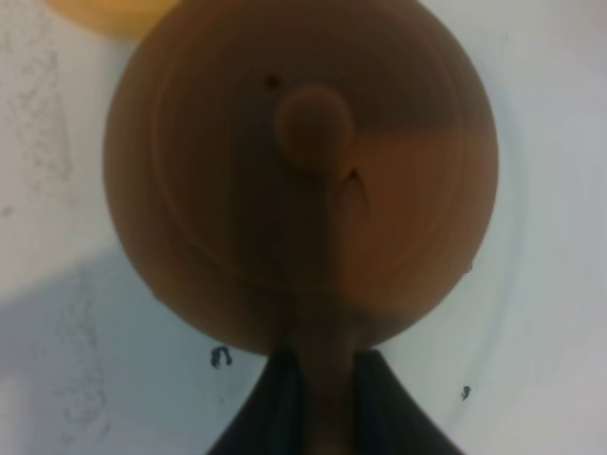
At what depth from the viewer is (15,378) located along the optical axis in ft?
0.599

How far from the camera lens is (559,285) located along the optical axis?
35.7 cm

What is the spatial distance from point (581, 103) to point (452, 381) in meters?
0.172

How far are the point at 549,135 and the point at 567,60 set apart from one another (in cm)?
4.0

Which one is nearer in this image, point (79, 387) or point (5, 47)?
point (5, 47)

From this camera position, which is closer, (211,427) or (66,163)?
(66,163)

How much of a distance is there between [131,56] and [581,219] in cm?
28.7

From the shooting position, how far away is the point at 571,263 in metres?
0.360

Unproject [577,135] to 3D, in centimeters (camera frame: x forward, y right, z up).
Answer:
(33.5, 15.6, 5.4)

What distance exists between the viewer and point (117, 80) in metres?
0.179

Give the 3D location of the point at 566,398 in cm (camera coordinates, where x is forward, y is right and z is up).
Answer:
(39.5, 17.7, -11.5)

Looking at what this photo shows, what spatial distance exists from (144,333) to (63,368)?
2.8 cm

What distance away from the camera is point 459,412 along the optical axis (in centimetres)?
32.9

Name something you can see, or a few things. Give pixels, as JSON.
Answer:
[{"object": "brown teapot", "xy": [303, 171]}]

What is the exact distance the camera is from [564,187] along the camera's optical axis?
1.111 feet

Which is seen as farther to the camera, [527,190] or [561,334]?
[561,334]

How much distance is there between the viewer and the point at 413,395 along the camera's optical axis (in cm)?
30.2

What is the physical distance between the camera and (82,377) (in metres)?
0.196
